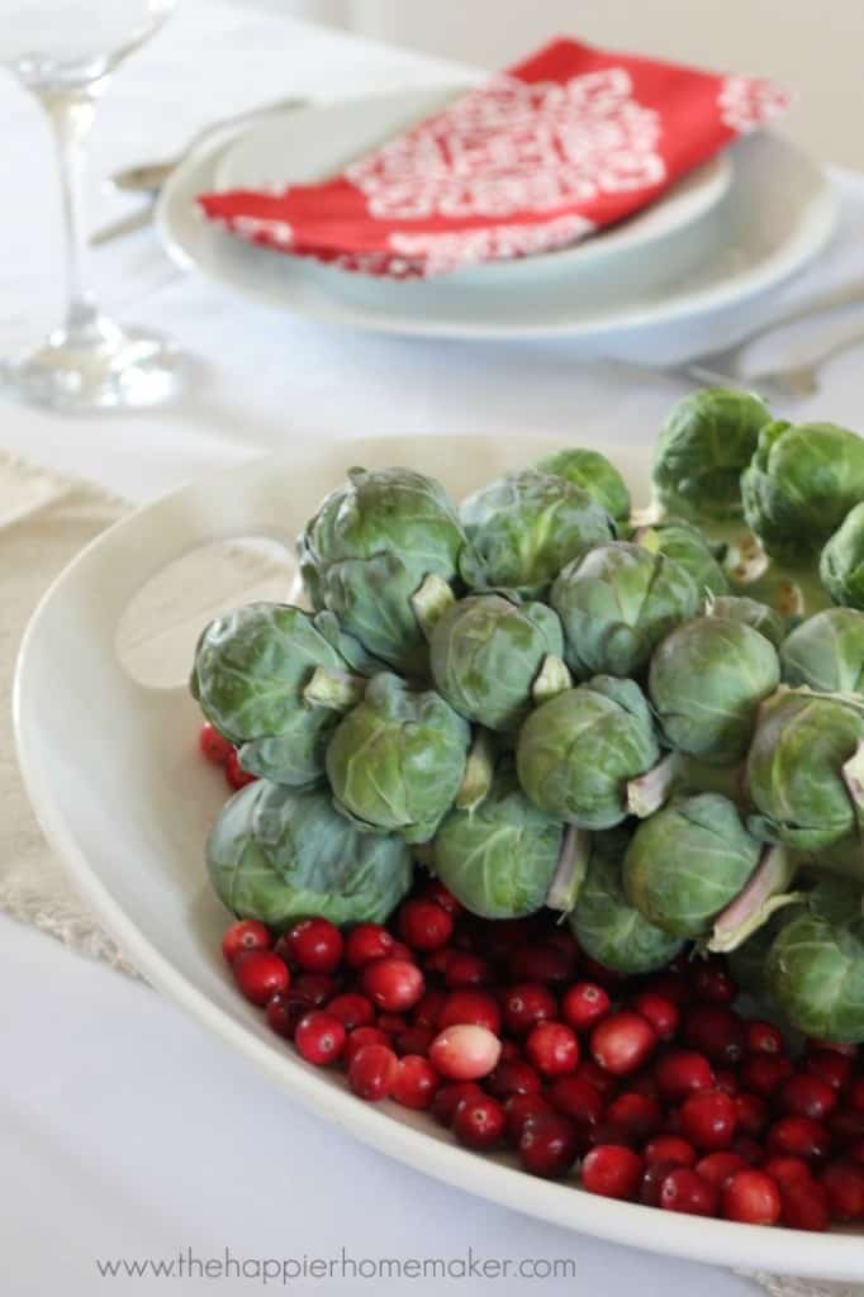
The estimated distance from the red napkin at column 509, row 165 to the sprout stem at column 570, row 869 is 45 centimeters.
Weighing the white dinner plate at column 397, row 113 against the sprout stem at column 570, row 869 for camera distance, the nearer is the sprout stem.
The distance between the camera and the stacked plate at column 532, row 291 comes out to 94 centimeters.
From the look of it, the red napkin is 102 centimeters from the camera.
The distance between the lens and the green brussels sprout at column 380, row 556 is 63 centimeters.
